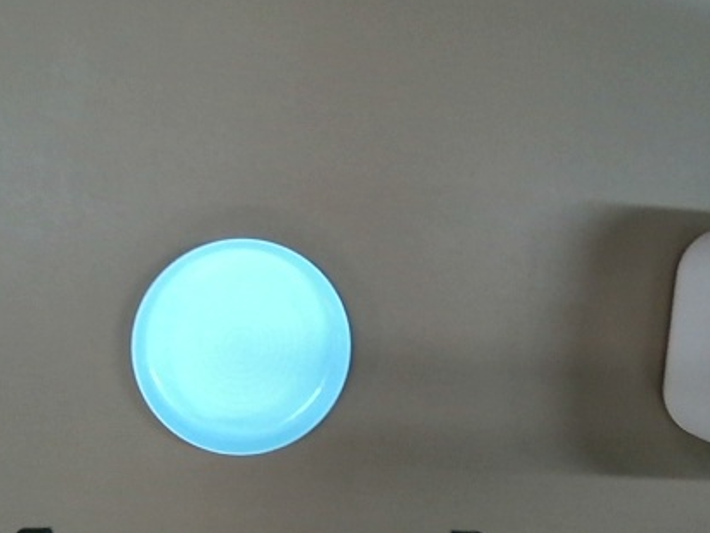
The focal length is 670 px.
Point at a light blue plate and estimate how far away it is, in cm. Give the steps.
Position in the image: (243, 348)
Endpoints: (131, 347), (351, 347)
Size in pixels = 351 - 131 = 220 px
Actual size ≈ 18.8 cm
Distance = focal length * actual size / size in pixels = 670 * 18.8 / 220 = 57.3 cm
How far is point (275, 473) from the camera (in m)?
0.60
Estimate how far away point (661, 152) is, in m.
0.62
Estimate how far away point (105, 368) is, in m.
0.57
